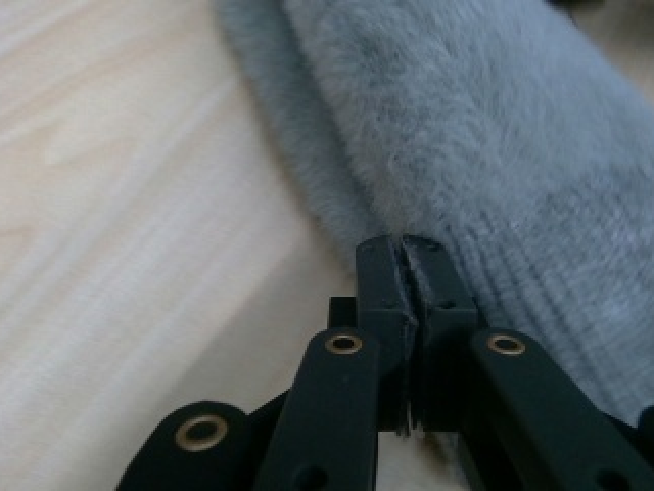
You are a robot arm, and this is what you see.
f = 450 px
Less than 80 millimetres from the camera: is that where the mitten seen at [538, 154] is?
Nope.
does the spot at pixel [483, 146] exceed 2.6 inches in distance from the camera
Yep.
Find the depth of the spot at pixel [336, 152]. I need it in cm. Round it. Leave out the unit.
15
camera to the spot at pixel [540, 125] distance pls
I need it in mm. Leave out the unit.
137
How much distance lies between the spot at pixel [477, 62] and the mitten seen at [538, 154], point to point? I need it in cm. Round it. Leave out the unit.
4
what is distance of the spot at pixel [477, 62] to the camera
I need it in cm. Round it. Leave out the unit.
14
